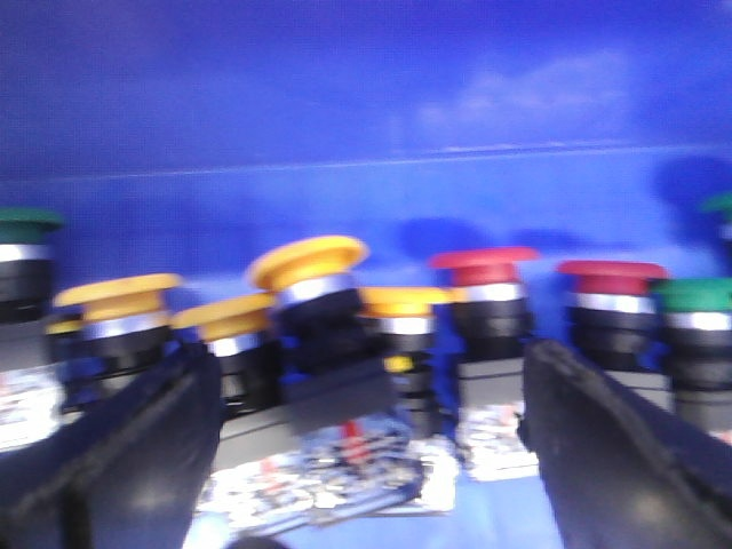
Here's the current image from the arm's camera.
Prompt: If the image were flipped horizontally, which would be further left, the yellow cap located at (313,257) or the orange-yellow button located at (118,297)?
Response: the yellow cap

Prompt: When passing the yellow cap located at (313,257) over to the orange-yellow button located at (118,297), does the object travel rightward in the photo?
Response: no

